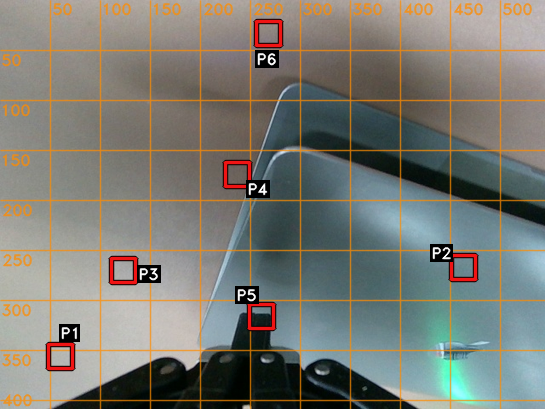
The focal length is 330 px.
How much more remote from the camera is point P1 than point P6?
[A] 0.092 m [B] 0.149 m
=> B
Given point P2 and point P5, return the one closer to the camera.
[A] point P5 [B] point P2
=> A
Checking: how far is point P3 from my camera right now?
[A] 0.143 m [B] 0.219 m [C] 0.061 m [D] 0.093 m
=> B
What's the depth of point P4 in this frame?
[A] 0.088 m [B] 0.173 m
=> B
